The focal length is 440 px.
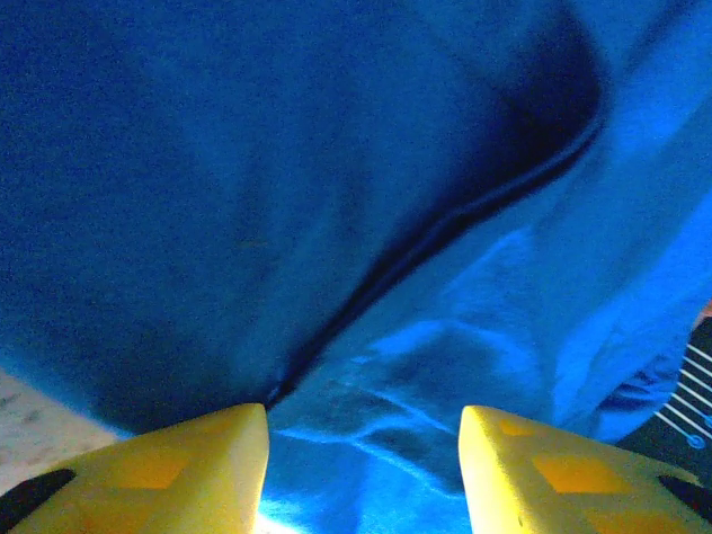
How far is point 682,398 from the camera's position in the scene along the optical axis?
2.121ft

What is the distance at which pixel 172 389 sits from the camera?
0.08 metres

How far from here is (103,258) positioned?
0.06 m

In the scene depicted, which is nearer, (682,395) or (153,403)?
(153,403)

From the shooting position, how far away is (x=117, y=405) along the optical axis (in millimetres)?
77

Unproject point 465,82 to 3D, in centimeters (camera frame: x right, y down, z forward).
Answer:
(2.2, -3.6, 8.6)

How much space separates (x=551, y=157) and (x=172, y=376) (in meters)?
0.10

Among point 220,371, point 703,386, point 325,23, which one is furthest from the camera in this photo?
point 703,386

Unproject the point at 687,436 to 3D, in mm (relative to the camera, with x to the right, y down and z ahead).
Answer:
(482, 246, 629)

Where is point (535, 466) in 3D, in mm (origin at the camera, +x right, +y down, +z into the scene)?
(27, 30, 66)

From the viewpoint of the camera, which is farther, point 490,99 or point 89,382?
point 490,99

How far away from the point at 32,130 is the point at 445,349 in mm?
103

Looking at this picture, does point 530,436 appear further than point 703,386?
No

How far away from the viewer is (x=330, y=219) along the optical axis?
84 mm

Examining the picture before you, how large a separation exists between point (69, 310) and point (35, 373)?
0.01 m

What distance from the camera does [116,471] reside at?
0.212 feet

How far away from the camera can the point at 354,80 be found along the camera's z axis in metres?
0.07

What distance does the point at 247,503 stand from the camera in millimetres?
79

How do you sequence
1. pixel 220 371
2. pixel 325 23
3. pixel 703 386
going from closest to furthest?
pixel 325 23, pixel 220 371, pixel 703 386

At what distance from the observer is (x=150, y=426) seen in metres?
0.08

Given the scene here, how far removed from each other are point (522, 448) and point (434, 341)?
0.166 ft

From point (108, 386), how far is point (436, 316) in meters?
0.07
